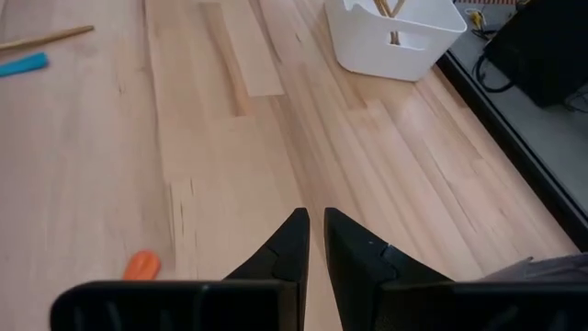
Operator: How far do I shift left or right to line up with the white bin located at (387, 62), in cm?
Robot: Looks like 10.7cm to the right.
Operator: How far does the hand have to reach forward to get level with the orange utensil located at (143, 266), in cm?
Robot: 7.4cm forward.
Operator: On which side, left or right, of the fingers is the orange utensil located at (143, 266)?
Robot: Hmm, left.
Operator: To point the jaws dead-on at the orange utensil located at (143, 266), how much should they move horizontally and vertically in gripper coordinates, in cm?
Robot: You'd move 11.5cm to the left and 8.2cm down.
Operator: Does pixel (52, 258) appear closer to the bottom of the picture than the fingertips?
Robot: Yes.
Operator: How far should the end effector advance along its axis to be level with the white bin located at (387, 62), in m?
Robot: Roughly 0.294m.
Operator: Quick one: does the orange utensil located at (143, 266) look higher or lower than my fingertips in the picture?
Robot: The orange utensil located at (143, 266) is lower in the picture.
